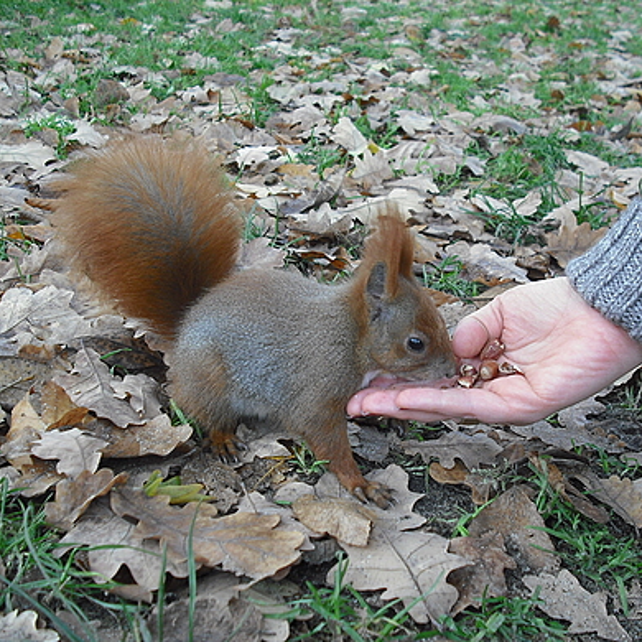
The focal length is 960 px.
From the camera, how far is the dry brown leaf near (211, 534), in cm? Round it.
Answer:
46 cm
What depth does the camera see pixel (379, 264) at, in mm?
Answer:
545 mm
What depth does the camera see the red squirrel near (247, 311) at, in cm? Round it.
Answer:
57 cm
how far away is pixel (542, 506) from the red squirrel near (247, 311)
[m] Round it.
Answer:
0.20 m
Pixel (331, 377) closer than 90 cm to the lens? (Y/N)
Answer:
Y
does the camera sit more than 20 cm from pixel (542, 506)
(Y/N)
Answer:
Y
